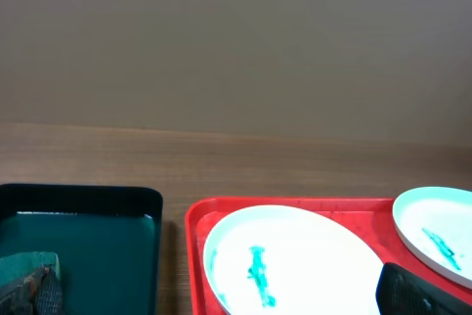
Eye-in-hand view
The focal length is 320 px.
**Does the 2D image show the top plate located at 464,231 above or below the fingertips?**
above

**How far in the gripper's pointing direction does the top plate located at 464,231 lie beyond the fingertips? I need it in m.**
0.259 m

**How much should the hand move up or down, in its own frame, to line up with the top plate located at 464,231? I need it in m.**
down: 0.178 m

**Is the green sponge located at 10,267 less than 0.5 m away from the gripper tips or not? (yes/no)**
yes

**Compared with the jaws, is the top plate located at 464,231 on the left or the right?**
right

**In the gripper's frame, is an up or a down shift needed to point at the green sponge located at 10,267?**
down

